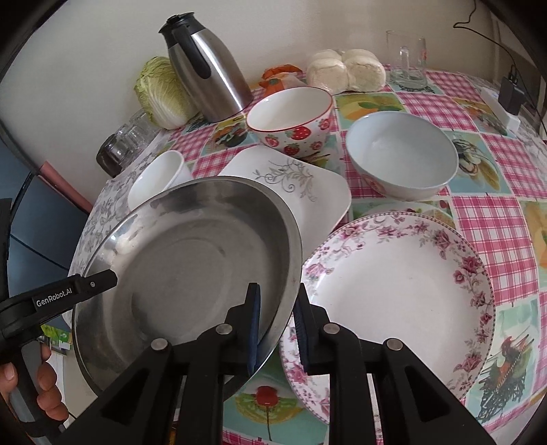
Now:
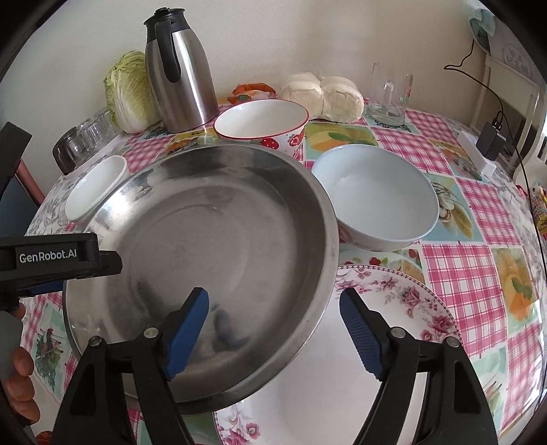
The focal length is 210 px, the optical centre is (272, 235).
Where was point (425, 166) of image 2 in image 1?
[450, 125]
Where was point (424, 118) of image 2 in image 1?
[446, 77]
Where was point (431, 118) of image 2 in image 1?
[453, 77]
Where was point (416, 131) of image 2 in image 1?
[439, 92]
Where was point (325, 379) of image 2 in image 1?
[373, 313]
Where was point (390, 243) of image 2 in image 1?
[419, 190]
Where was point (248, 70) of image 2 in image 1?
[270, 54]
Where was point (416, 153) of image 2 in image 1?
[441, 113]
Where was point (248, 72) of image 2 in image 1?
[271, 56]
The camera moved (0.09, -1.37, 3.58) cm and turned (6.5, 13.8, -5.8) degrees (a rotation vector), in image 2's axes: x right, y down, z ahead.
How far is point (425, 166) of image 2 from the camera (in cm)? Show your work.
Match in image 1: (450, 125)
Lens distortion: too large to triangulate
Depth ≈ 24.2 cm
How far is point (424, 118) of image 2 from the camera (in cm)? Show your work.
Match in image 1: (446, 77)
Lens distortion: too large to triangulate
Depth ≈ 34.7 cm
